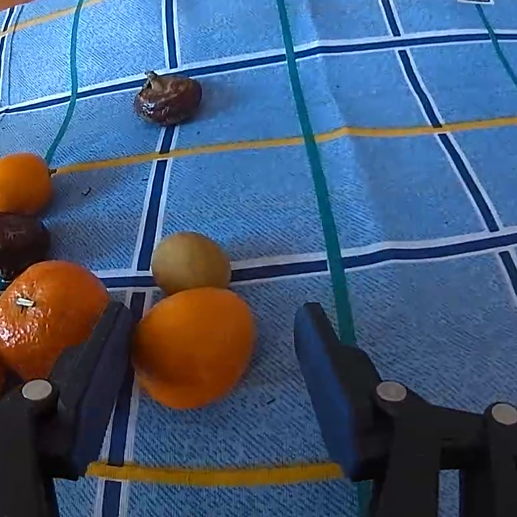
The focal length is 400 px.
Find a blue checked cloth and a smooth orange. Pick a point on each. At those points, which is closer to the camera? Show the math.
Blue checked cloth: pixel (371, 160), depth ≈ 18.7 cm
Smooth orange: pixel (192, 344), depth ≈ 11.0 cm
Depths: 11.0 < 18.7
Closer to the camera: smooth orange
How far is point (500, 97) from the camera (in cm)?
19.9
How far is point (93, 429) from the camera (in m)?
0.077
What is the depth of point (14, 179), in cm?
18.7
